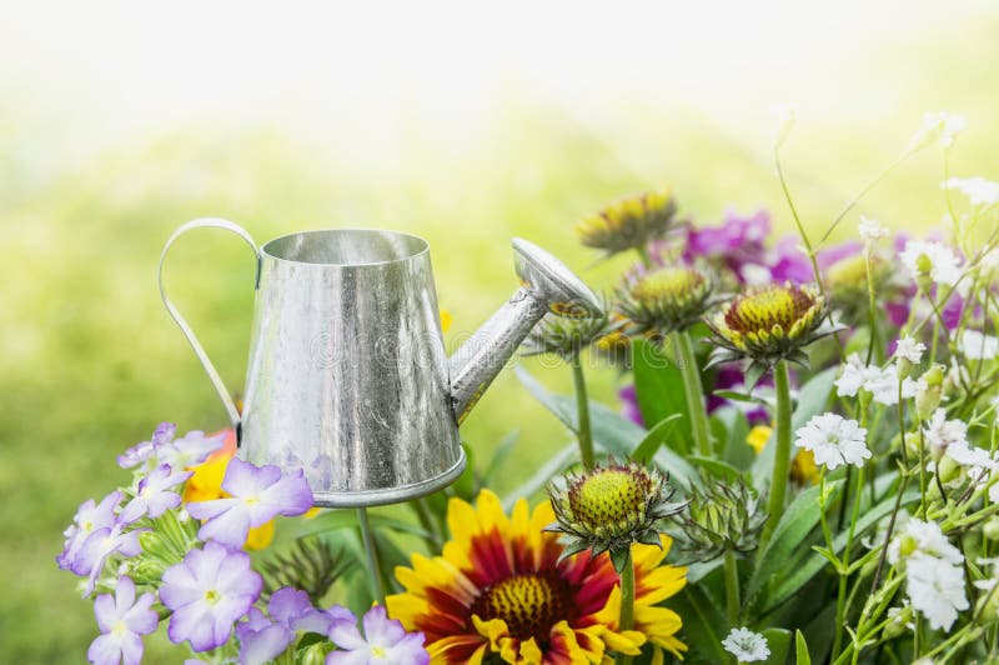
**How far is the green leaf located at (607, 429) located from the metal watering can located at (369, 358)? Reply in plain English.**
Between the green leaf located at (607, 429) and the metal watering can located at (369, 358), the distance is 0.13 meters.

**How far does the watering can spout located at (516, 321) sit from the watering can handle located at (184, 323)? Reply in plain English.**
The real-world distance between the watering can handle located at (184, 323) and the watering can spout located at (516, 321) is approximately 0.09 meters.

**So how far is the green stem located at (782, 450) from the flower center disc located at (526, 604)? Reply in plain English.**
The vector from the green stem located at (782, 450) to the flower center disc located at (526, 604) has a length of 0.08 meters.

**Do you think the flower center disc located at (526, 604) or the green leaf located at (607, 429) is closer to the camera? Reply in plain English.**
The nearer to the camera, of the flower center disc located at (526, 604) and the green leaf located at (607, 429), is the flower center disc.

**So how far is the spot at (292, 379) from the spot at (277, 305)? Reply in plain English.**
The 3D distance between the spot at (292, 379) and the spot at (277, 305) comes to 0.02 meters.

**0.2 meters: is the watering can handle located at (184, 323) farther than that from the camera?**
Yep

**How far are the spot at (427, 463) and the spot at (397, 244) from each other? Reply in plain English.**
Straight-line distance, the spot at (427, 463) to the spot at (397, 244): 0.06 meters.

